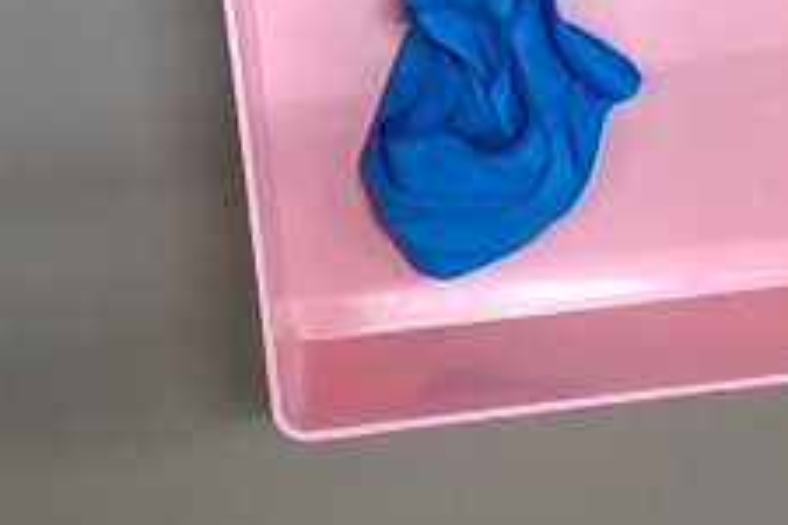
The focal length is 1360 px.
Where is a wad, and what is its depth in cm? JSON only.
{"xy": [488, 113], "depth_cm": 61.2}
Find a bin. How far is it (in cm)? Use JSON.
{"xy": [625, 390], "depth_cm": 58.1}
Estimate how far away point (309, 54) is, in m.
0.642
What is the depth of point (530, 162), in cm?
61.7
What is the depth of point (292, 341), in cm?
64.0
